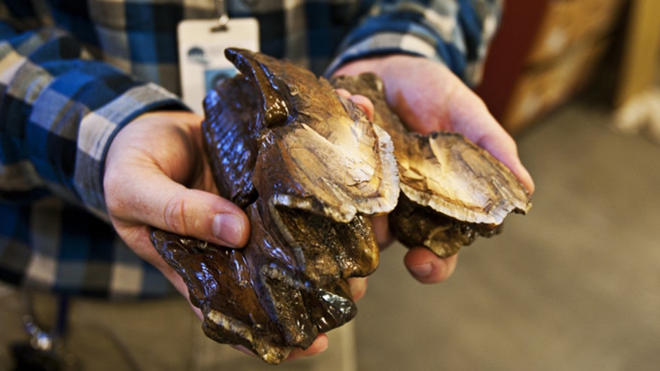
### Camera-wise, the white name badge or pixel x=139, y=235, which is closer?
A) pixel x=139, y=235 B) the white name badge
A) pixel x=139, y=235

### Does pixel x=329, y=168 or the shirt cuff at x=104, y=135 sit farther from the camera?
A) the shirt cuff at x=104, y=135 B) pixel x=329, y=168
A) the shirt cuff at x=104, y=135

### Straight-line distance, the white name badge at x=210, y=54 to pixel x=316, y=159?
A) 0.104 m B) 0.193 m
B) 0.193 m

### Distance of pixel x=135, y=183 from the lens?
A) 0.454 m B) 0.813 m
A) 0.454 m

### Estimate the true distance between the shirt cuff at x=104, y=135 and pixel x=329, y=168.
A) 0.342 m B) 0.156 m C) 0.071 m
B) 0.156 m

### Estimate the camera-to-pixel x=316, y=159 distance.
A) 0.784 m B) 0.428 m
B) 0.428 m

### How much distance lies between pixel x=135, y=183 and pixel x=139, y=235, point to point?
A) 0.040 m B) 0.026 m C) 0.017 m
A) 0.040 m

